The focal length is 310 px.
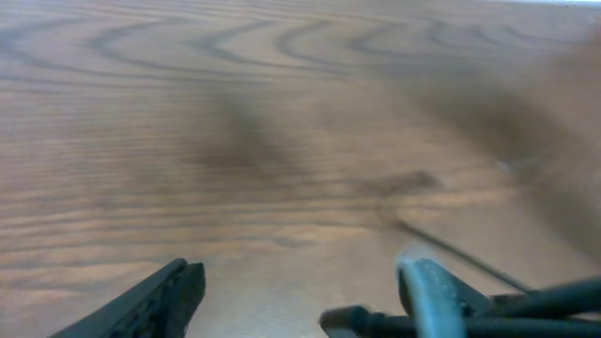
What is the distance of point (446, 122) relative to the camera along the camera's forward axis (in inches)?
15.97

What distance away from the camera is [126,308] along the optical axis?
0.212 feet

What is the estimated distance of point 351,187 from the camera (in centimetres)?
33.7

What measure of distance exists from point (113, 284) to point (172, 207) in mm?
77

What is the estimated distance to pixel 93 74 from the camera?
312mm

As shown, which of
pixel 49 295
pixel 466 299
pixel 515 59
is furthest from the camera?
pixel 515 59

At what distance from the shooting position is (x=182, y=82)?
1.095 ft

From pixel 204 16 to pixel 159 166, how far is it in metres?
0.202

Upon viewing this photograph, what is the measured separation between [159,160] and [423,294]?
27.7 cm

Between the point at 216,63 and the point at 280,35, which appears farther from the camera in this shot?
the point at 280,35

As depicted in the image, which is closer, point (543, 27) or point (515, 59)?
point (515, 59)

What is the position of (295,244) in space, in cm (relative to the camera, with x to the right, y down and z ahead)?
(-0.7, 7.4, 29.9)

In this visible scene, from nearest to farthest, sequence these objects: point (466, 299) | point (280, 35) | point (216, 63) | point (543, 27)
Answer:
point (466, 299) < point (216, 63) < point (280, 35) < point (543, 27)

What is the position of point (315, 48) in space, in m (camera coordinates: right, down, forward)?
(0.016, -0.158, 0.397)

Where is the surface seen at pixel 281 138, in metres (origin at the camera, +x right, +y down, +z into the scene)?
(-0.024, -0.034, 0.338)

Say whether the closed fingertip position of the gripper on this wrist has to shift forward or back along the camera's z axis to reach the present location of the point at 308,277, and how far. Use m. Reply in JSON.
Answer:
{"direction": "forward", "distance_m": 0.196}

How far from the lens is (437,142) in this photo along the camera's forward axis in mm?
389

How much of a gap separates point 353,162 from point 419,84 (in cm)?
16.5

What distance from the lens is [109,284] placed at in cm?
25.0

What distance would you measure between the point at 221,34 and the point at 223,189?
197 millimetres

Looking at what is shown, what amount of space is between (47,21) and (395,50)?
0.419m

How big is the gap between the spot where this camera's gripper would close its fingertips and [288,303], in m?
0.204

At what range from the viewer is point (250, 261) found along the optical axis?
0.284 meters

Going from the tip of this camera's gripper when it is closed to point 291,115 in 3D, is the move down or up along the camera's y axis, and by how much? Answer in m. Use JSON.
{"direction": "up", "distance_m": 0.095}

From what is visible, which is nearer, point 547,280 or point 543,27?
point 547,280

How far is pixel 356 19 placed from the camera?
43.5 centimetres

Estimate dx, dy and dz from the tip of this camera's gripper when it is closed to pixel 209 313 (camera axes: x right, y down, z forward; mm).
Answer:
(-79, 90, 165)
